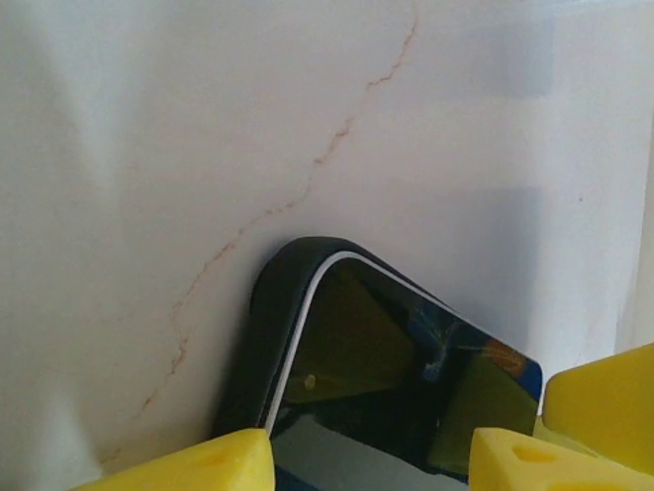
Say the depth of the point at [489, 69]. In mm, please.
193 mm
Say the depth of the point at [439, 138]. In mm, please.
167 mm
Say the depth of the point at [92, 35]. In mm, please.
80 mm
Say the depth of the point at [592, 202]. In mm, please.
340 mm
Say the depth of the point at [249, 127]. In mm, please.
105 mm
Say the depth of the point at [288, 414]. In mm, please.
101 mm
